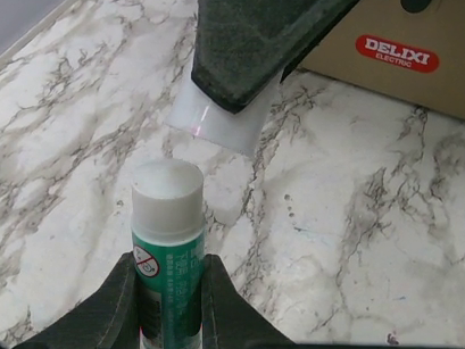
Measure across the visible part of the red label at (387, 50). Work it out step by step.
Physical span ~ 8.0 cm
Edge pixels: (355, 42), (438, 65)
Apparent span = sqrt((438 - 355)**2 + (65 - 42)**2) = 86 px
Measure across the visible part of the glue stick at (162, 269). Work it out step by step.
Physical span ~ 1.7 cm
Edge pixels: (136, 269), (201, 269)
Apparent span = 201 - 136 = 65 px
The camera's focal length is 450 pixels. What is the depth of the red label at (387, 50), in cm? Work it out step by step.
Distance = focal length * physical span / apparent span = 450 * 8.0 / 86 = 41.9 cm
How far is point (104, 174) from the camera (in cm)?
47.8
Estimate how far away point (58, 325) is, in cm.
8.4
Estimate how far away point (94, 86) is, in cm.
55.5
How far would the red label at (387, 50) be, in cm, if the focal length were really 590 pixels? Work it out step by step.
Distance = focal length * physical span / apparent span = 590 * 8.0 / 86 = 54.9 cm
